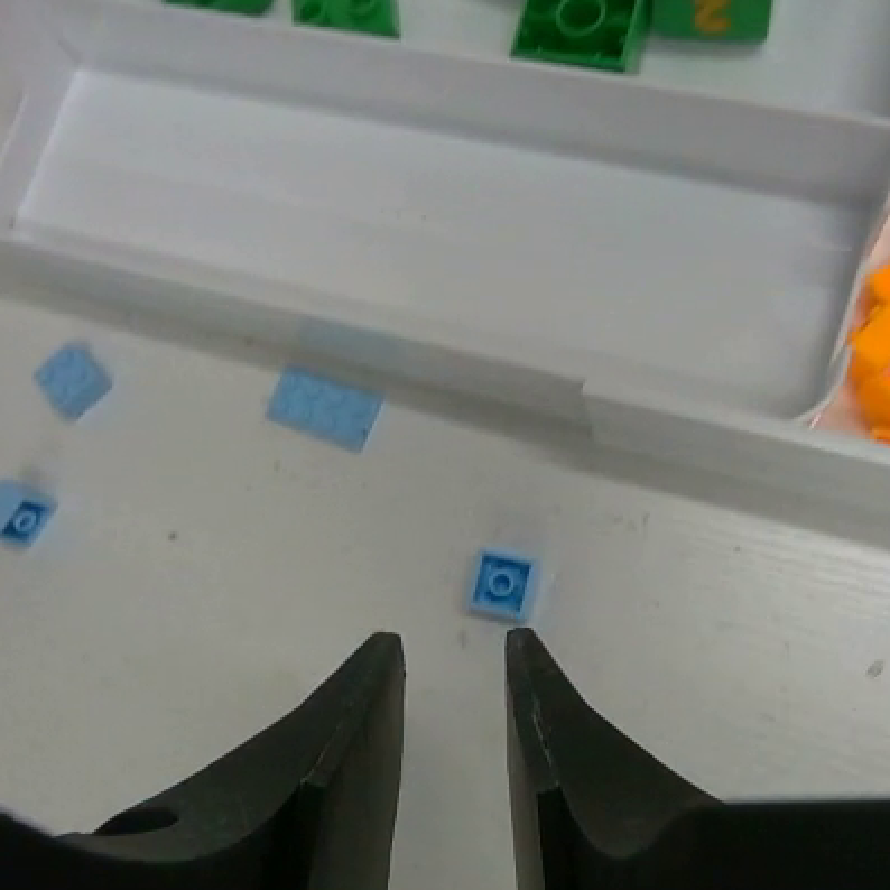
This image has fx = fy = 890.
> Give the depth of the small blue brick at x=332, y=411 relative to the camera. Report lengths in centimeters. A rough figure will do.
The camera is 25 cm from the small blue brick at x=332, y=411.
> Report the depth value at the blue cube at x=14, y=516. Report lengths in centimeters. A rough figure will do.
Close to 26 cm.
